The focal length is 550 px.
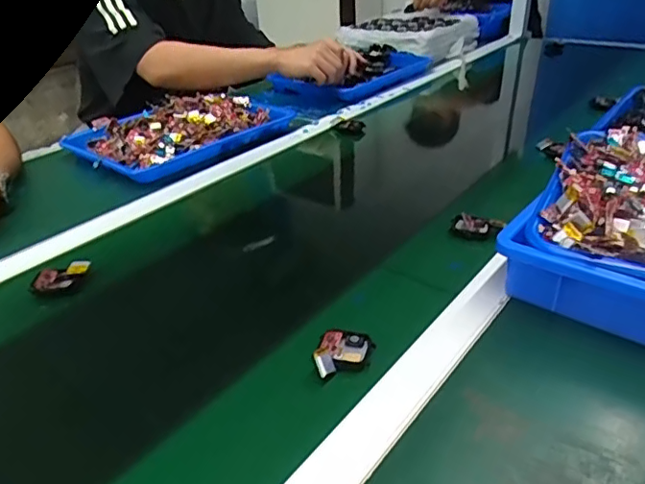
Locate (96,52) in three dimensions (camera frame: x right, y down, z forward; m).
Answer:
(-0.449, -0.377, 1.092)

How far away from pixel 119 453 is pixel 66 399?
7.88 inches

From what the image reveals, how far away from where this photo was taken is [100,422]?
139.3 cm

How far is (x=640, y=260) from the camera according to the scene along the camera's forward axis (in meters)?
0.443

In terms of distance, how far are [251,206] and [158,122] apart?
612 millimetres

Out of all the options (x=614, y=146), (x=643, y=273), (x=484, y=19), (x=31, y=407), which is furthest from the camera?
(x=484, y=19)

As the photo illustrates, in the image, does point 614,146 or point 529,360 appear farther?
point 614,146

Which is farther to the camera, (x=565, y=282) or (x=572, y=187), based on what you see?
(x=572, y=187)

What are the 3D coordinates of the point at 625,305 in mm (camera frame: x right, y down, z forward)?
(243, 51, 440)

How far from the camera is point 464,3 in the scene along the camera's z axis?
1.615 metres

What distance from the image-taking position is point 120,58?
104.1 cm

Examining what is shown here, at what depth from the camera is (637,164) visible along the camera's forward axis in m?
0.556

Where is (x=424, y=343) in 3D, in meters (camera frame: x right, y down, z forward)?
(0.098, 0.097, 0.524)

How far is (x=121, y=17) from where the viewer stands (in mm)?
1035

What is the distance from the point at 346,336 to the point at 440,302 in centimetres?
10.9

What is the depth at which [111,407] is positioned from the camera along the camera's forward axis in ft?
4.662

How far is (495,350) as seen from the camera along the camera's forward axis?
455mm

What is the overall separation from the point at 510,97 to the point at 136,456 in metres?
1.449

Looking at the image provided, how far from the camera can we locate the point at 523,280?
492 millimetres

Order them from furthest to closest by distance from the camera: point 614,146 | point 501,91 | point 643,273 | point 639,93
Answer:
point 501,91
point 639,93
point 614,146
point 643,273

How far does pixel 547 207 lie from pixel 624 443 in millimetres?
219

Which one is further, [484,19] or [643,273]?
[484,19]

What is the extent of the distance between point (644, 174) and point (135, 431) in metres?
1.334
